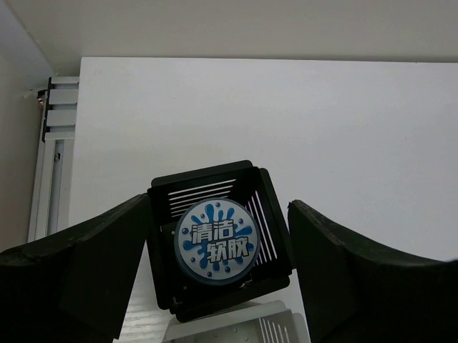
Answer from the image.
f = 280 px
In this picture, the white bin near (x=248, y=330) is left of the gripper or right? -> right
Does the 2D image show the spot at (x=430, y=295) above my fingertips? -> no
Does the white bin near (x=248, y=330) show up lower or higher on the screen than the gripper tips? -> lower
